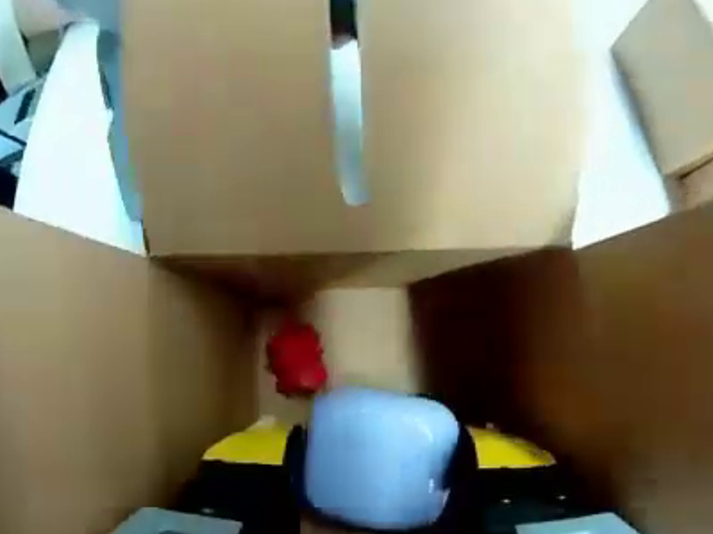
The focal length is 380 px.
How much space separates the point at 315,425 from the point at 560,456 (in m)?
0.070

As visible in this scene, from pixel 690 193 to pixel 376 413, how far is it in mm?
203

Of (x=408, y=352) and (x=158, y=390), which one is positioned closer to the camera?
(x=158, y=390)

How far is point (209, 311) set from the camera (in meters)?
0.107

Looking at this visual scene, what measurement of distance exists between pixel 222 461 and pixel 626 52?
0.911ft

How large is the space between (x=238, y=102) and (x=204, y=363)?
2.96 inches

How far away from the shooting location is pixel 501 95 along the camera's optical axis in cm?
5.8

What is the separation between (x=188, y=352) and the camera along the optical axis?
0.304ft

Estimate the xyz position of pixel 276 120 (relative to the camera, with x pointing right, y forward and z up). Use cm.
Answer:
(-1.4, 6.1, 2.5)

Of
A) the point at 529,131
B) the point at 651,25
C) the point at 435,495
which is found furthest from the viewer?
the point at 651,25

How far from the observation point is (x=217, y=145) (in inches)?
2.48

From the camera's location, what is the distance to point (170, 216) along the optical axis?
0.071 m

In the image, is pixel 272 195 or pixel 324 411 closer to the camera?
pixel 272 195

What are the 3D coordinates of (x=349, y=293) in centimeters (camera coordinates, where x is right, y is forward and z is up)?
(-0.3, 15.4, -1.1)

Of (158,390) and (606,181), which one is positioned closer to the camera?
(158,390)

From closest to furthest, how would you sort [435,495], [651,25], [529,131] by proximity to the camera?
[529,131] < [435,495] < [651,25]

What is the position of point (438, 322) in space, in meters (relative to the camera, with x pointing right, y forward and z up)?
(0.033, 0.151, -0.023)

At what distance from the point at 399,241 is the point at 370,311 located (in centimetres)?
8.2

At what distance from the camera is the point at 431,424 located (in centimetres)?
10.0

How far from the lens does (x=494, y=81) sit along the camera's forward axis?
0.185 ft

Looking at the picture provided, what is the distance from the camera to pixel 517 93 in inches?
2.26

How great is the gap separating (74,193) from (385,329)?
7.60 inches

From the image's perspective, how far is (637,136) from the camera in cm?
16.3
